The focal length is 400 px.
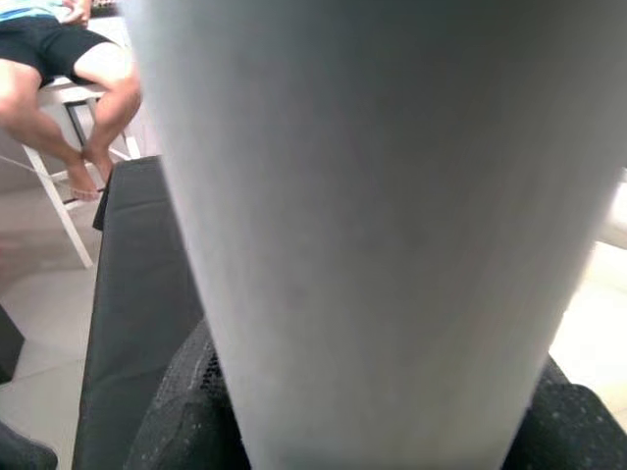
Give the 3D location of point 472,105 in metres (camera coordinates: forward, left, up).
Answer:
(0.041, -0.017, 0.013)

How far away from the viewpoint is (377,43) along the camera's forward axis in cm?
3.8

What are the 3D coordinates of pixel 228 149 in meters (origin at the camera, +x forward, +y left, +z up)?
(0.046, 0.010, 0.010)

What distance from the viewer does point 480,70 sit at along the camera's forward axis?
0.039 meters

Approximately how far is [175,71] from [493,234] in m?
0.042

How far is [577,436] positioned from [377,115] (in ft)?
0.185

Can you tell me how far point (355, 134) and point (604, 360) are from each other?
0.289 metres

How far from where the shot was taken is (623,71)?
0.136 feet

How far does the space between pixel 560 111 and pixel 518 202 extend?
0.035ft

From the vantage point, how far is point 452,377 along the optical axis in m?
0.058

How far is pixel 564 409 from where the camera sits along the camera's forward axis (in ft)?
0.203

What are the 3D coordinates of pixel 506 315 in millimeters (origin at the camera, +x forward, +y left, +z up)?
(54, -27, -11)

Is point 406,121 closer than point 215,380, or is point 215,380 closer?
point 406,121

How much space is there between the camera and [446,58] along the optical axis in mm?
39

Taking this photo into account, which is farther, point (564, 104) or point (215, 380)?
point (215, 380)

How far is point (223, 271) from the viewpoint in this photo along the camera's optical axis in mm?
55

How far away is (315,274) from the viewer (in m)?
0.050

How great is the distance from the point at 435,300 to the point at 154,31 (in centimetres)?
4.6

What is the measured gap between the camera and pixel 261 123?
43 mm

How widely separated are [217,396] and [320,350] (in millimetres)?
19

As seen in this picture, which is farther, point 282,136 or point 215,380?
point 215,380
